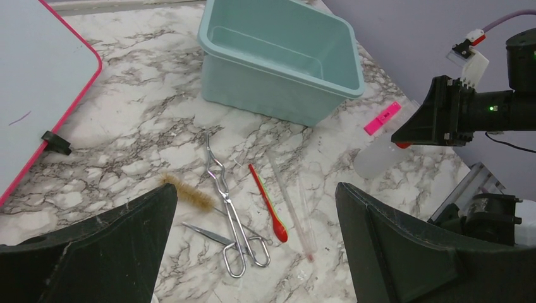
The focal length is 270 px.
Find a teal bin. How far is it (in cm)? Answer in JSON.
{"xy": [282, 72], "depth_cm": 42.4}
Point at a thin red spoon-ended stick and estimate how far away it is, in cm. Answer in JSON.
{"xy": [280, 230], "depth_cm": 44.6}
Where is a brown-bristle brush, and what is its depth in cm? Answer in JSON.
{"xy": [190, 195], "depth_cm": 40.9}
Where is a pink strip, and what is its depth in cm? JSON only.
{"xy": [24, 170], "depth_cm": 33.9}
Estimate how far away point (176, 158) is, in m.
0.449
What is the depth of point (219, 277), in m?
0.389
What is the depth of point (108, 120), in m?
0.437
